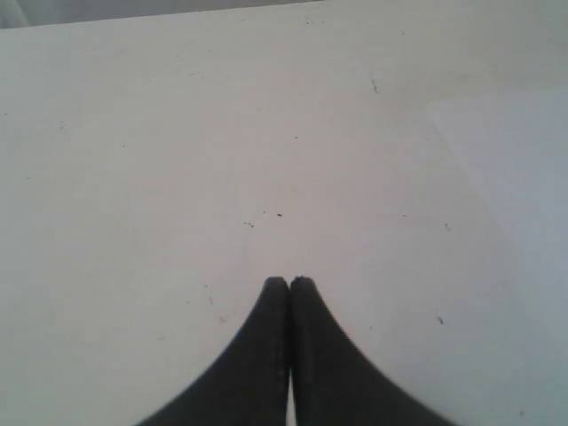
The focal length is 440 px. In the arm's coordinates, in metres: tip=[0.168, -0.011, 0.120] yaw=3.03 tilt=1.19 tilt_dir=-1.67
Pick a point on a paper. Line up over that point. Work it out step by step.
Paper: at (515, 177)
Spot straight below the gripper: below the picture
Gap right in the picture ≈ 0.169 m
Gap up in the picture ≈ 0.187 m
Picture right, in the arm's axes = (cos(yaw), sin(yaw)) = (cos(3.03), sin(3.03)) = (-0.994, 0.111)
Picture up, in the arm's axes = (-sin(yaw), cos(yaw)) = (-0.111, -0.994)
Move = gap right × picture right + gap up × picture up = 0.169 × (-0.994, 0.111) + 0.187 × (-0.111, -0.994) = (-0.189, -0.167) m
Target = tip + move = (0.168, -0.011) + (-0.189, -0.167) = (-0.021, -0.178) m
Distance to move = √((-0.189)² + (-0.167)²) = 0.252 m
Lined up before the move (within 0.02 m)? 0.252 ≥ 0.02, so no
